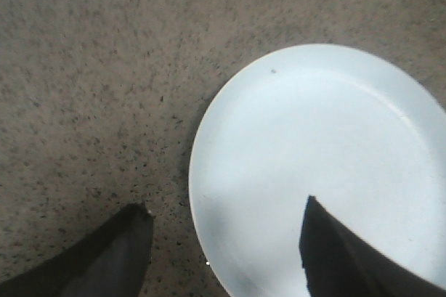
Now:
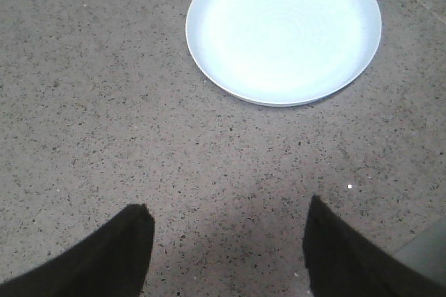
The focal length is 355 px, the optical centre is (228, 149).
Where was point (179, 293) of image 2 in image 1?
out of view
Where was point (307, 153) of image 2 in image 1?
out of view
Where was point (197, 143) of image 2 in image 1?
out of view
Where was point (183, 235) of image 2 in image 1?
out of view
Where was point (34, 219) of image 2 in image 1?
out of view
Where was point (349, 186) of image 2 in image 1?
out of view
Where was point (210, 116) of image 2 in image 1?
out of view
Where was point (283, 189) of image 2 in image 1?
out of view
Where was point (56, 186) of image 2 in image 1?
out of view
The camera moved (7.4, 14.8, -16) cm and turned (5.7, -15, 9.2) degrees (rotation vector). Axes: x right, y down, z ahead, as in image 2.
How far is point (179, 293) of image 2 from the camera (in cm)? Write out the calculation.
Match in image 1: out of view, so can't triangulate
Depth ≈ 27.0 cm
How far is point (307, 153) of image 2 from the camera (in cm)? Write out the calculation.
Match in image 1: out of view, so can't triangulate
Depth ≈ 30.6 cm
